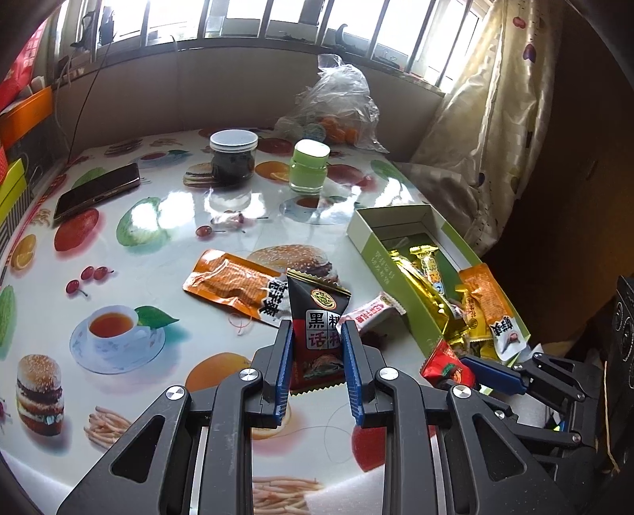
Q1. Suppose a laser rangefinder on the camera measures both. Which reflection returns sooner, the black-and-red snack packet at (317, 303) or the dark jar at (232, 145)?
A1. the black-and-red snack packet

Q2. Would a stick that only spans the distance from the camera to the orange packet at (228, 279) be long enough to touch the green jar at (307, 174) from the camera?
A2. no

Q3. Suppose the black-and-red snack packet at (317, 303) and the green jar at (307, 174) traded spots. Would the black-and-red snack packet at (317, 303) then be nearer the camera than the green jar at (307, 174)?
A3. no

